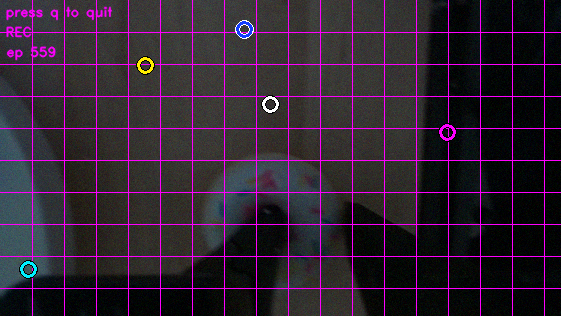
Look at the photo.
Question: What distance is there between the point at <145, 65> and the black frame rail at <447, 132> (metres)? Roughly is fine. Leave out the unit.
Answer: 0.12

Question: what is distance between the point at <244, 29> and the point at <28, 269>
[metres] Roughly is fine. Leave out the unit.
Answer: 0.12

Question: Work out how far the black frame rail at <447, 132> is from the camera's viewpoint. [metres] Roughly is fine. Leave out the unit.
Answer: 0.11

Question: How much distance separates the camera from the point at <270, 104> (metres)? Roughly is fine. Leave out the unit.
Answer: 0.11

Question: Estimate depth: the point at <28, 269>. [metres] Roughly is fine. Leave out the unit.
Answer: 0.10

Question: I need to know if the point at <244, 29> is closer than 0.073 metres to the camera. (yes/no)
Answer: no

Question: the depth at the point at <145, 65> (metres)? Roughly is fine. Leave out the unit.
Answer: 0.11

